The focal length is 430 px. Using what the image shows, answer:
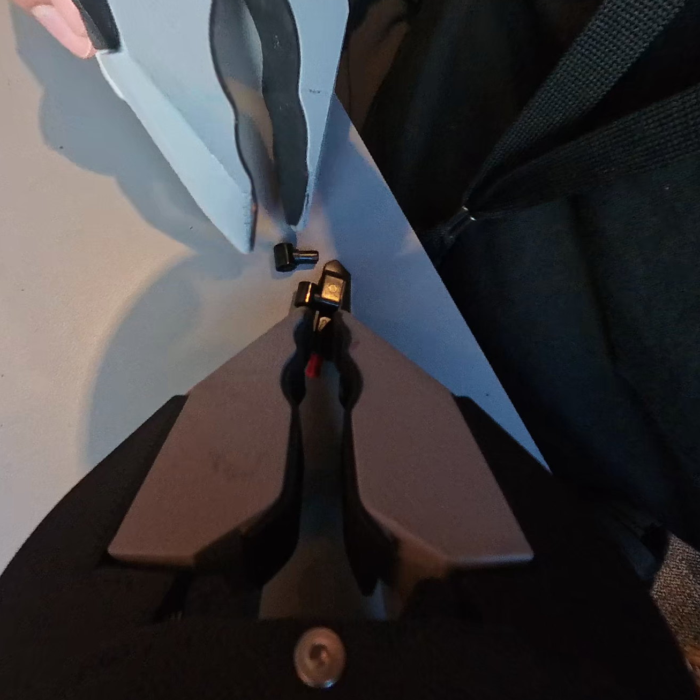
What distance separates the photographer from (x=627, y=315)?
136 millimetres

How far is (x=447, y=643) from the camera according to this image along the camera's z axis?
51mm

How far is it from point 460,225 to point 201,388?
126 millimetres

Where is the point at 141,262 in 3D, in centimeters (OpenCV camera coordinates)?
(-7.3, -3.0, 14.6)

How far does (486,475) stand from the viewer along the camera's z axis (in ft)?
0.257

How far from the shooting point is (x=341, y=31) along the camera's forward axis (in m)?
0.123

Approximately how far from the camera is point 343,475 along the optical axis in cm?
8.1

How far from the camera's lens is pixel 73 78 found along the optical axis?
0.514 ft

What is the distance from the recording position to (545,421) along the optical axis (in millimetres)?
174

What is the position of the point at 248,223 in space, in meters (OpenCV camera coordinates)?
(-0.032, -0.040, 0.135)

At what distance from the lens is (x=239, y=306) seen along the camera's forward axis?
15.0cm

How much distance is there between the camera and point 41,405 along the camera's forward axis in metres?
0.128

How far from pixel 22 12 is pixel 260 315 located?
14.8 cm

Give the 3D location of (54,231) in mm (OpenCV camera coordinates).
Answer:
(-101, -40, 142)
